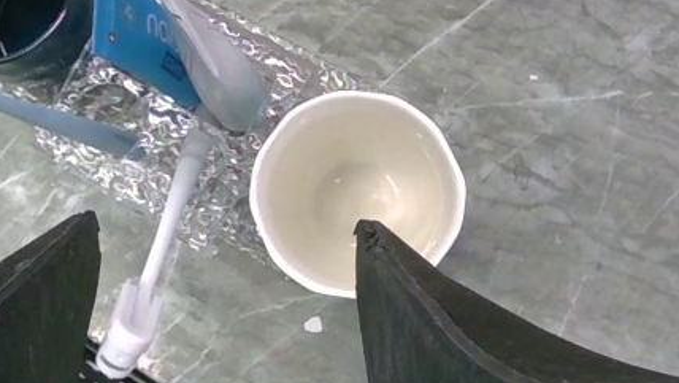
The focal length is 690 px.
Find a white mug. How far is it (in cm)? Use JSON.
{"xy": [357, 188], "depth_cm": 33.3}
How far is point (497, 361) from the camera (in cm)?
7.3
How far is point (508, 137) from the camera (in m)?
0.38
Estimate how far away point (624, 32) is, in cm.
37.6
